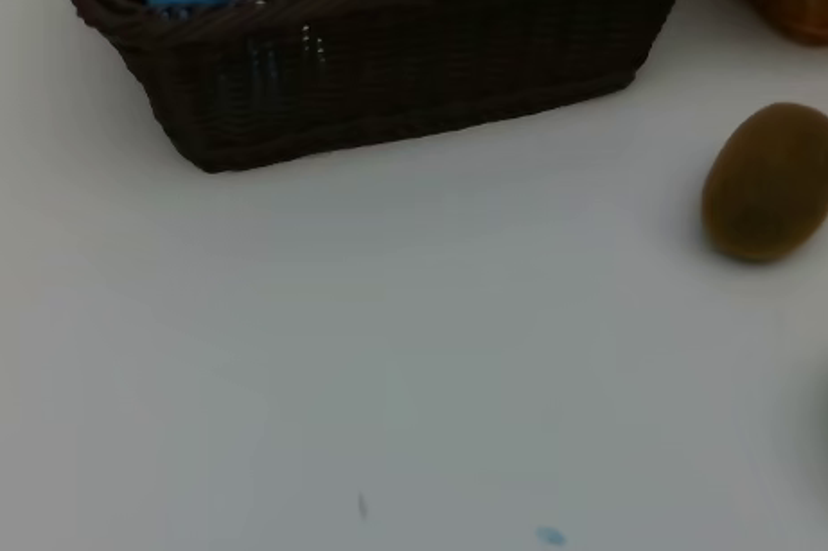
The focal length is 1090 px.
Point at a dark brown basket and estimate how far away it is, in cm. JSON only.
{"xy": [264, 79], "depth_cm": 47.2}
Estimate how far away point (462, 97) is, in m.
0.522
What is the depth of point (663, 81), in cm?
57.6
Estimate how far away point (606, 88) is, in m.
0.548
